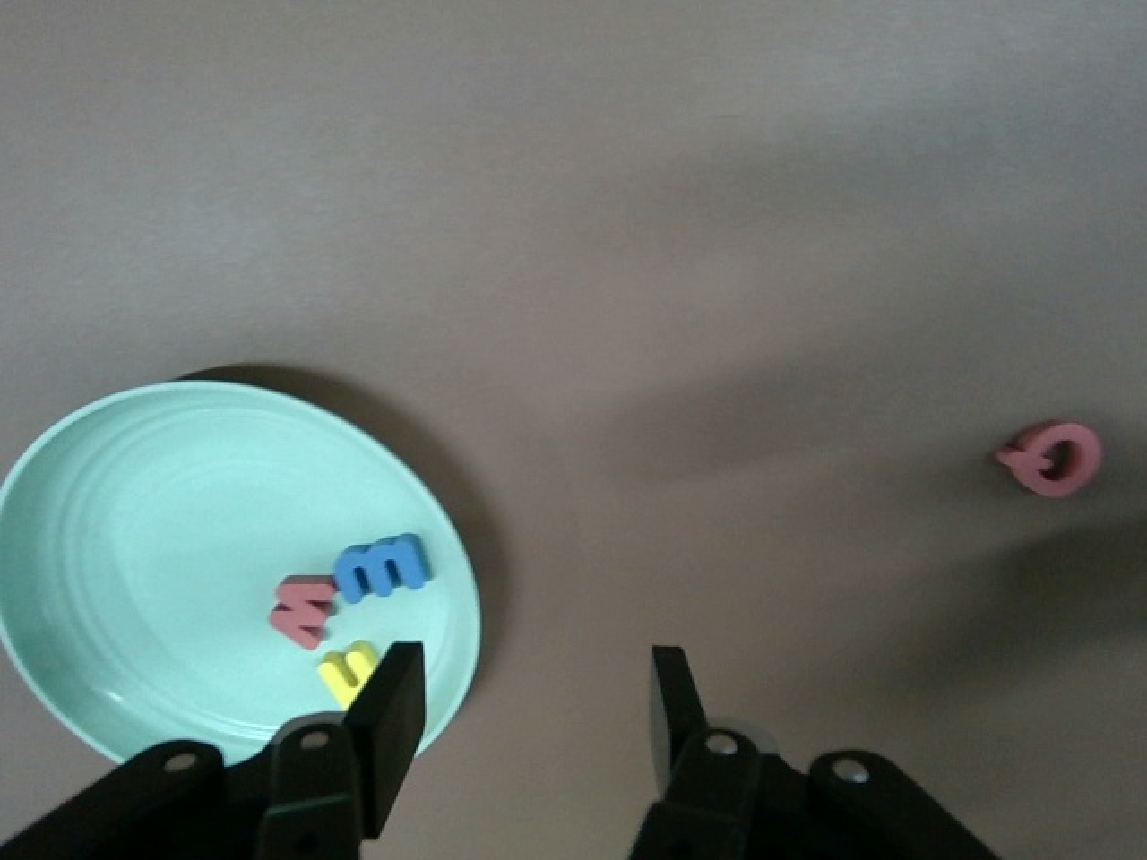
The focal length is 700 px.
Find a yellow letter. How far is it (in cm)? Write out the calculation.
Location: (350, 672)
Endpoints: (330, 691), (364, 642)
Span in pixels = sqrt((364 - 330)^2 + (691 - 642)^2) = 60 px
Physical span: about 2.8 cm
Depth = focal length * physical span / span in pixels = 700 * 2.8 / 60 = 32.7 cm
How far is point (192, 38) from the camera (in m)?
0.241
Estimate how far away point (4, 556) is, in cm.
27.7
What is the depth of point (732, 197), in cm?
26.0
